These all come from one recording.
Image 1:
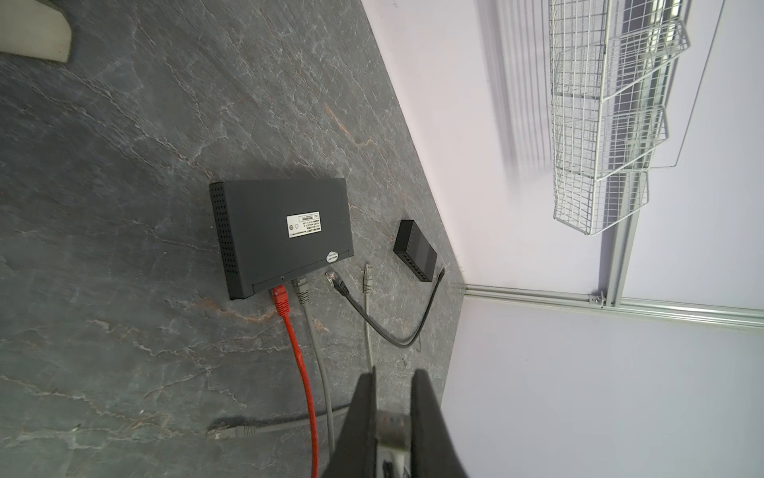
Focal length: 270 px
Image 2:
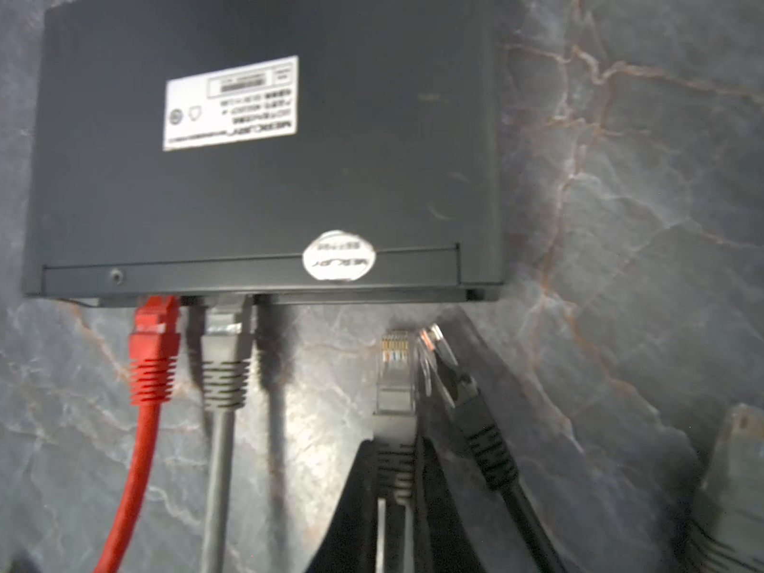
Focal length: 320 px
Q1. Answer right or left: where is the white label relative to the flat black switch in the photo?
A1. Left

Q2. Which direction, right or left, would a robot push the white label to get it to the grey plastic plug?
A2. Right

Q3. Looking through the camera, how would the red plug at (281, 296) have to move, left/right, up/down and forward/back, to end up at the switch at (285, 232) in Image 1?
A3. 0.6 cm to the right; 6.4 cm up; 0.4 cm back

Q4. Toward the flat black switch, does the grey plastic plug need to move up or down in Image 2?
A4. Up

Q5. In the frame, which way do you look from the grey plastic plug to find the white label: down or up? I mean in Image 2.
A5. Up

